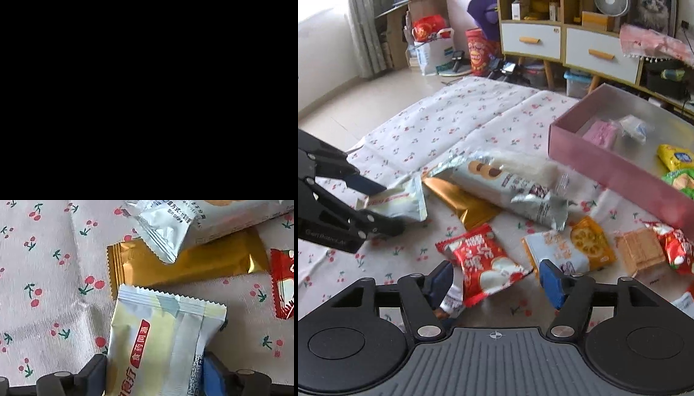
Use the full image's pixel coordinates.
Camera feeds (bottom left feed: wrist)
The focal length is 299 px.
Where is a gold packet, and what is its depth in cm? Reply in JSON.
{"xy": [187, 263], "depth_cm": 18.3}
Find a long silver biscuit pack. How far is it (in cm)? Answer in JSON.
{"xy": [220, 203], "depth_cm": 17.0}
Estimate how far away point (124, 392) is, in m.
0.144
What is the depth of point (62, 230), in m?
0.219
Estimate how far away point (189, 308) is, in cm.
15.8
